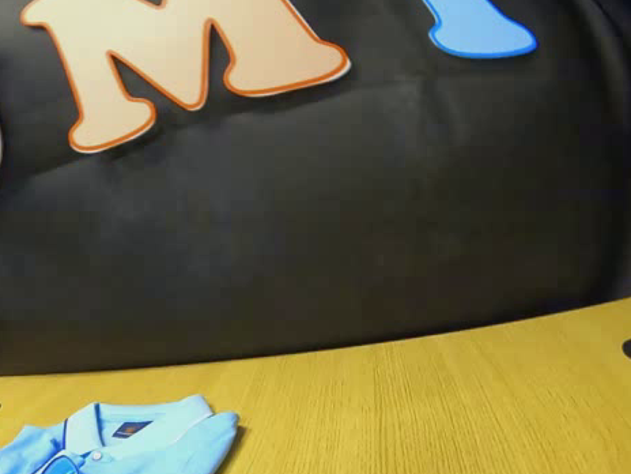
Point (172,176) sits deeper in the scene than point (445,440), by 17.9 cm.
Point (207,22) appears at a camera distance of 48.3 cm.
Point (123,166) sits 49.7 cm from the camera.
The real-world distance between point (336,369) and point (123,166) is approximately 37.2 cm.
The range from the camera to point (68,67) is 47.4 cm.
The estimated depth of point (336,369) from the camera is 48.4 cm.
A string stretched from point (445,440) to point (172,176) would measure 42.9 cm.
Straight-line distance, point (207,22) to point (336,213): 30.2 cm.
